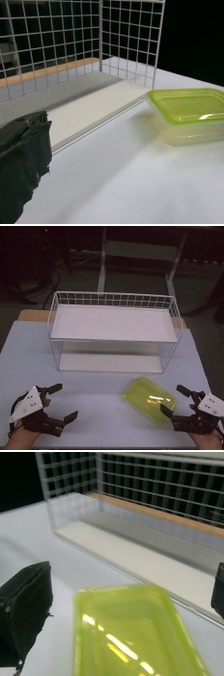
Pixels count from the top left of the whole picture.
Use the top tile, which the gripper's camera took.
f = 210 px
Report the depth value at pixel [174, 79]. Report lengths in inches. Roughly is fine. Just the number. 22
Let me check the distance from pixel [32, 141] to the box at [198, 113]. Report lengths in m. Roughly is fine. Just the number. 0.28
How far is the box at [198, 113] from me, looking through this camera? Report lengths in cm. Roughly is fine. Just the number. 31
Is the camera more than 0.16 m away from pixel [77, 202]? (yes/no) Yes
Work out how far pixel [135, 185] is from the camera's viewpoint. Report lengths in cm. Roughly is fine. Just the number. 24
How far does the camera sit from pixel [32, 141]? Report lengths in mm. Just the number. 75
